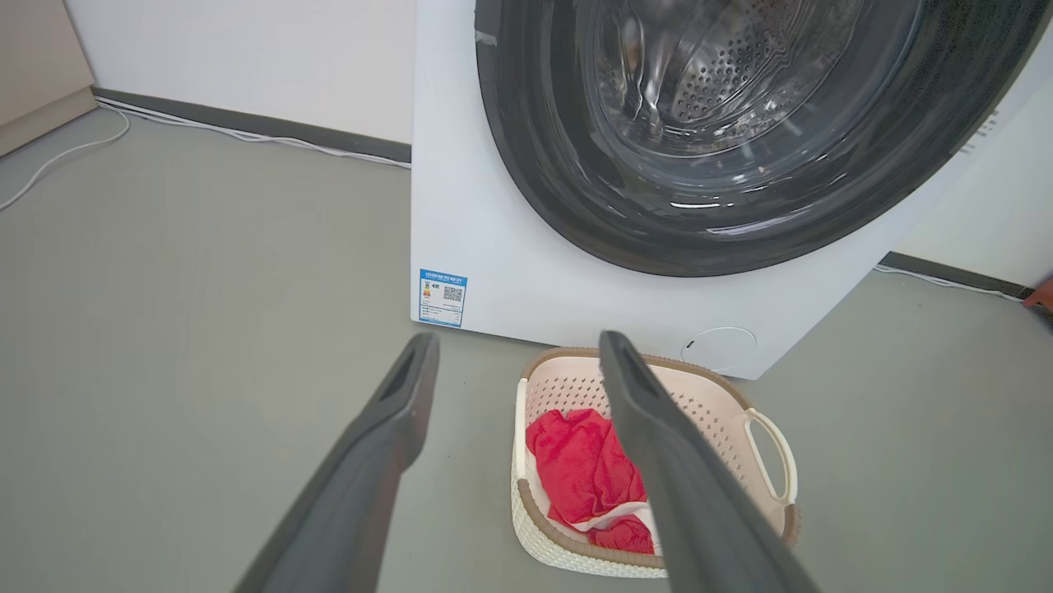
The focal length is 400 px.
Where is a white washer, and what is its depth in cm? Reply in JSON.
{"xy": [531, 268], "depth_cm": 54.9}
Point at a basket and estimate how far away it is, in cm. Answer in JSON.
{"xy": [561, 384], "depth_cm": 53.3}
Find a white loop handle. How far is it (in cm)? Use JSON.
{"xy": [787, 497], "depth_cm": 39.9}
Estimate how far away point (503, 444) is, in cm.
54.1
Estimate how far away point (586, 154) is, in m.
0.434
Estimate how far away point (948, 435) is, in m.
0.691
